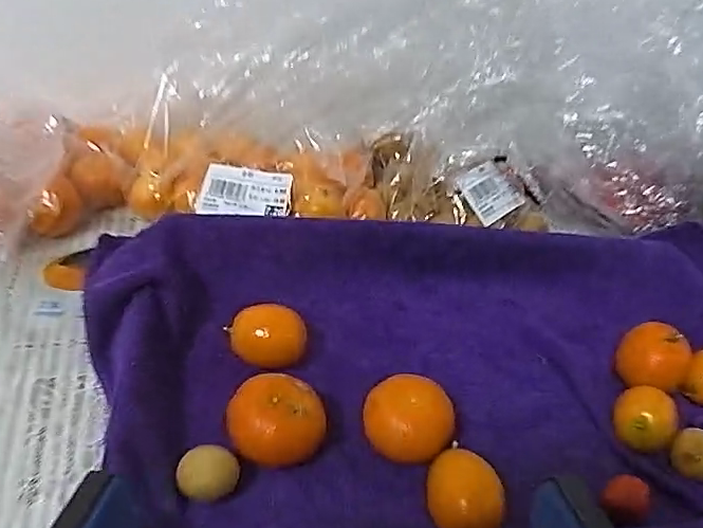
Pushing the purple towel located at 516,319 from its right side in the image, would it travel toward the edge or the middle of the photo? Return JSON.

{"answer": "the middle"}

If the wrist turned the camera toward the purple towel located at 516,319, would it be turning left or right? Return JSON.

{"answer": "right"}

